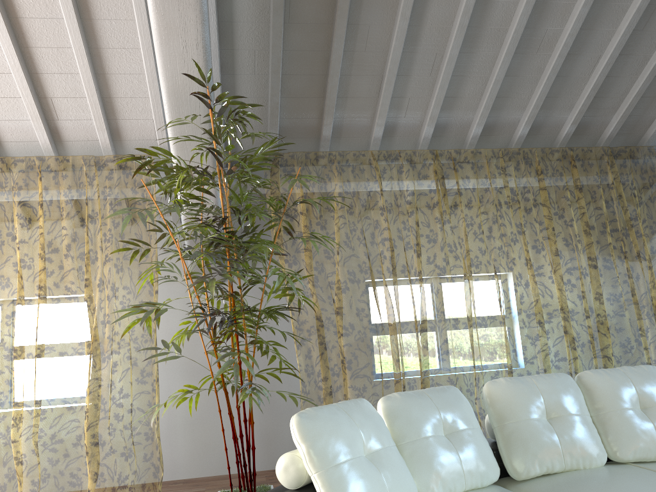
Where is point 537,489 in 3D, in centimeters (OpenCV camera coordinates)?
(84, 97, 227)

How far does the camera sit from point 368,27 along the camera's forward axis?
392cm

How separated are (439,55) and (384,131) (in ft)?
2.55

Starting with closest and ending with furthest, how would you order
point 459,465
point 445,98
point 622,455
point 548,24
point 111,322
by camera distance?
point 459,465 → point 622,455 → point 548,24 → point 445,98 → point 111,322

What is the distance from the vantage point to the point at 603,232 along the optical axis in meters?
9.89

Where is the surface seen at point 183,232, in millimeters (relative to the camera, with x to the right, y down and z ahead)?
(-806, -73, 3168)

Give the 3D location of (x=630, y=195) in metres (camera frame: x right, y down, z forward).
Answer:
(5.35, -0.90, 10.03)

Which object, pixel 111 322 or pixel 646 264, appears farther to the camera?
pixel 111 322

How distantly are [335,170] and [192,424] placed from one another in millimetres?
5813

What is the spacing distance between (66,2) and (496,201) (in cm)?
714

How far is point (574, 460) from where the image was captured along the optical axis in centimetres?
242

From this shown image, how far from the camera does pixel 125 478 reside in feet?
33.2

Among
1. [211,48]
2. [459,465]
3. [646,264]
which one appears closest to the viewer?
[459,465]

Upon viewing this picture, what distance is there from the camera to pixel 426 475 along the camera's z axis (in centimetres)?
221

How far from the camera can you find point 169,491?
173 inches

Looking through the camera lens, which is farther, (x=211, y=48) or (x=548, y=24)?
(x=548, y=24)

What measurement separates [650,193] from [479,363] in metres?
4.24

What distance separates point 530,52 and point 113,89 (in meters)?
3.08

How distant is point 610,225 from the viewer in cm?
945

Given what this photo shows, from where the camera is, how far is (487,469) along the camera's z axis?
2344 mm

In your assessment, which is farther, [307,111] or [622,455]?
[307,111]

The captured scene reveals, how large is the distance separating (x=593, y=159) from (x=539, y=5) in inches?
264

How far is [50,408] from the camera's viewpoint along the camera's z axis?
10800 millimetres
